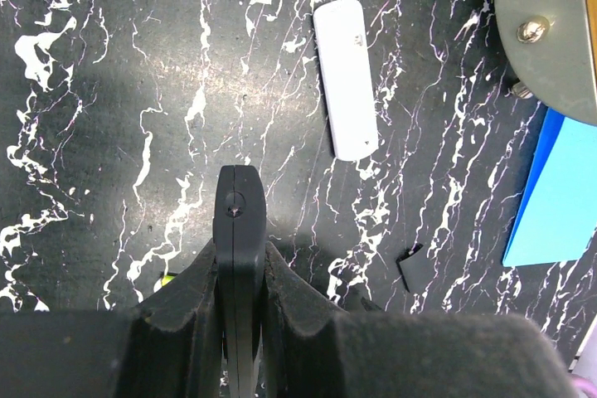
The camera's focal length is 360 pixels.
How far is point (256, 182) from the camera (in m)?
0.10
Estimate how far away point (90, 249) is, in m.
0.32
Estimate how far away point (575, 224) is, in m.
0.50
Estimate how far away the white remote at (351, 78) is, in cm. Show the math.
Real span ~ 4.4 cm
Edges: (324, 83), (370, 76)
Span in the image = sqrt((370 - 324)**2 + (83 - 76)**2) = 47 px
Distance = focal length * real span / span in the image = 360 * 4.4 / 47 = 33.7 cm
